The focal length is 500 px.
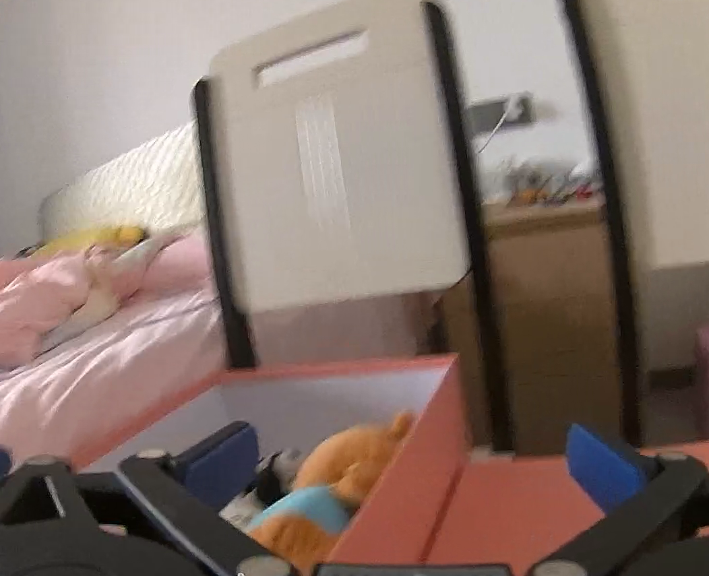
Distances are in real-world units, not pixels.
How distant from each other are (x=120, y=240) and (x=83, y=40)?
1.015 metres

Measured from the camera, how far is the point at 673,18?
348 mm

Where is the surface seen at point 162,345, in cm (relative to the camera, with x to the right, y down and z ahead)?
(-23.3, 6.7, 57.9)

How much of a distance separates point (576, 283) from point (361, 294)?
0.512 meters

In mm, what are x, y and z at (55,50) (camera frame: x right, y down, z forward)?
(-1456, -1133, 1905)

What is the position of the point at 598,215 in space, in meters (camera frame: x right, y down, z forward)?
(0.430, -0.134, 0.819)

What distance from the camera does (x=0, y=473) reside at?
0.801ft

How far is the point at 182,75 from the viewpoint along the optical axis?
5.308ft

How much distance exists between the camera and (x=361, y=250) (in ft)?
1.738

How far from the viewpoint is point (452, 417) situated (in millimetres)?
419

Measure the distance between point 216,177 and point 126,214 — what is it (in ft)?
4.365

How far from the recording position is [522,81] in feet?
3.907

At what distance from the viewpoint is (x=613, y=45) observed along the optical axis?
37.8 centimetres

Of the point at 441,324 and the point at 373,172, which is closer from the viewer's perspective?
the point at 373,172

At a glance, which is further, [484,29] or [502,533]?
[484,29]

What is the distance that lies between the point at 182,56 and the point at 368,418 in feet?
5.220

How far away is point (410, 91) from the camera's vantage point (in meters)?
0.484

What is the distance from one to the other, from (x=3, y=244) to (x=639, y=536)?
10.271 feet

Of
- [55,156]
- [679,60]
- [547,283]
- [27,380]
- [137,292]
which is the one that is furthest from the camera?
[55,156]

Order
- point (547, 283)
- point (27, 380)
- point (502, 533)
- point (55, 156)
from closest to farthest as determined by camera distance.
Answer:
point (502, 533) → point (27, 380) → point (547, 283) → point (55, 156)

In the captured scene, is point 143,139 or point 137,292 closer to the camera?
point 137,292

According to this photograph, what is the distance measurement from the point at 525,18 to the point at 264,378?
114.3 cm

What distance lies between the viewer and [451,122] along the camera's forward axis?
0.469m
